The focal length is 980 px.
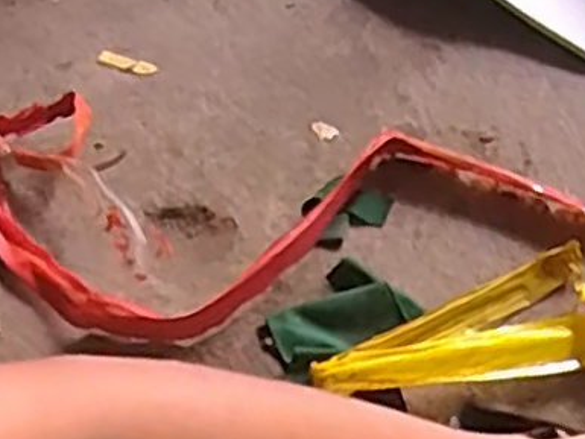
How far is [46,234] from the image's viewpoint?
2.794ft

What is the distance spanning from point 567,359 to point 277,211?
272 millimetres

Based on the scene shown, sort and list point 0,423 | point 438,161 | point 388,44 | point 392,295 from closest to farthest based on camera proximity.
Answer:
point 0,423 → point 392,295 → point 438,161 → point 388,44

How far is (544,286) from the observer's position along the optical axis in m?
0.773

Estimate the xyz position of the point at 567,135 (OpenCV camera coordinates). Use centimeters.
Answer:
(25.3, -7.7, 88.0)

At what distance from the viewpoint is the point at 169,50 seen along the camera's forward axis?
3.225ft

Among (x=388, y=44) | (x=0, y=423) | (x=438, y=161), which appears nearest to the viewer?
(x=0, y=423)

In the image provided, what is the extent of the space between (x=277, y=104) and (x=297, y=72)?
0.159ft

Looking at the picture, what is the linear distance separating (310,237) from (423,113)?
195mm

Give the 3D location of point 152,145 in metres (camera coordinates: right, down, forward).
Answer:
(-0.130, -0.070, 0.920)

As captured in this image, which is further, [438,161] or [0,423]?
[438,161]

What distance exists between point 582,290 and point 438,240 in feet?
0.421

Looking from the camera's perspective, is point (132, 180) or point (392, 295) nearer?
point (392, 295)

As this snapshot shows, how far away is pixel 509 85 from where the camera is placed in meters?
0.922

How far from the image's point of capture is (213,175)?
0.881m

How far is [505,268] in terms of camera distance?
802 mm

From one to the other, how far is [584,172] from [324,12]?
0.333 m

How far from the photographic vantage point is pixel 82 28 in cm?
100.1

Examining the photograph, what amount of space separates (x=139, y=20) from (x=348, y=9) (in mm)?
218

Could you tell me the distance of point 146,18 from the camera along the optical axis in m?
1.008

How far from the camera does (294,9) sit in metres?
1.024

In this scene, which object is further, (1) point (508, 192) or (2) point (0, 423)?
(1) point (508, 192)

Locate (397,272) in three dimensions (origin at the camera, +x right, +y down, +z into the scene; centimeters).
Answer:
(8.6, 4.3, 79.6)
